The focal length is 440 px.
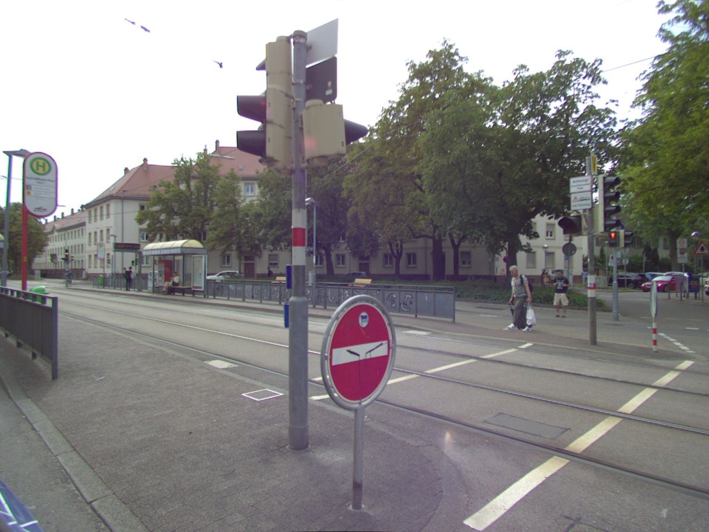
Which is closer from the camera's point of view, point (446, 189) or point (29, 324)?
point (29, 324)

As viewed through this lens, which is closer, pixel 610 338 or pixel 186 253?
pixel 610 338

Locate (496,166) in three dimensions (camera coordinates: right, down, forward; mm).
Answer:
(6121, -4153, 19230)

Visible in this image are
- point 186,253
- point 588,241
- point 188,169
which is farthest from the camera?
point 588,241

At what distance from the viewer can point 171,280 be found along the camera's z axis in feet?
82.9

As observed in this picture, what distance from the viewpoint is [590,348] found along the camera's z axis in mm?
8230

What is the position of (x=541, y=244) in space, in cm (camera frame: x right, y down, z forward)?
(1980, -220, 4740)

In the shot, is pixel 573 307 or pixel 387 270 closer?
pixel 573 307

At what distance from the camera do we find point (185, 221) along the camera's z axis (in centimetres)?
4982

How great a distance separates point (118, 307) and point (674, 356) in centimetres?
1727

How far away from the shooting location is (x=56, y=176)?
8222mm

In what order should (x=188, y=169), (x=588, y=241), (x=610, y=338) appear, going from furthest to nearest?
(x=588, y=241) > (x=188, y=169) > (x=610, y=338)

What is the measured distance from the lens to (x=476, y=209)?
19.7m

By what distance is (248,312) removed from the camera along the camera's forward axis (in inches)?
586

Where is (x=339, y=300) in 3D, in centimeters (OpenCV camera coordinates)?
(-54, 120, 1582)

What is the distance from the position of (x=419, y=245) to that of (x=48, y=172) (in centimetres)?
4481

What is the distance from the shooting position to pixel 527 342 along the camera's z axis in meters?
8.77

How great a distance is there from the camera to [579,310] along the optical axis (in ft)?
58.1

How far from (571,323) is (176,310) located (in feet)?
42.7

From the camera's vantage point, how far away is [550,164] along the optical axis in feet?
66.9

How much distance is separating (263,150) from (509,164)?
18.1 metres

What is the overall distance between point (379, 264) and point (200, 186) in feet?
73.5

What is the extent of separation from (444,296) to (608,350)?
5069 millimetres
